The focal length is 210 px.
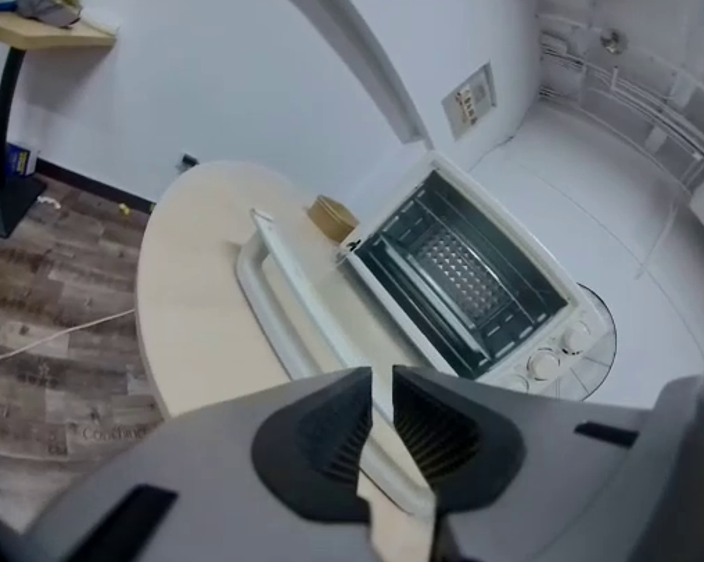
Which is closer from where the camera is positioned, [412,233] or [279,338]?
[279,338]

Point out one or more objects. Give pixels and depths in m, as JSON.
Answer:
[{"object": "handle bar", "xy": [259, 291], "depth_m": 0.179}]

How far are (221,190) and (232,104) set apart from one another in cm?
87.6

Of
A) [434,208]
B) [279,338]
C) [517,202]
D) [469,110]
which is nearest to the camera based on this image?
[279,338]

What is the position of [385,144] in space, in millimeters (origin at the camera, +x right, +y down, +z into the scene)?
(203, -891, 1189)

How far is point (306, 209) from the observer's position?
0.482 metres

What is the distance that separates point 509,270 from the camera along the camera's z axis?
0.858 ft

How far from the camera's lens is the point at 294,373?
0.151 metres

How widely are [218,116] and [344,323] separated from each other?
3.585ft

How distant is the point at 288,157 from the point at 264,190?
0.838 meters

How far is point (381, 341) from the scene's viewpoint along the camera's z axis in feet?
0.932

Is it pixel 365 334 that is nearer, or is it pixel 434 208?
pixel 365 334

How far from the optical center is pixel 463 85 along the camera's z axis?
90.0 centimetres

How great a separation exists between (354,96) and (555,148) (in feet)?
5.871

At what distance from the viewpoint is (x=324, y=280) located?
0.300 metres

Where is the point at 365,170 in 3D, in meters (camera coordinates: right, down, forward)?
(0.075, -0.737, 1.288)

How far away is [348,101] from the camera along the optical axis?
0.898 meters

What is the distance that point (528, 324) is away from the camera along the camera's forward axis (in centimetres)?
25.4
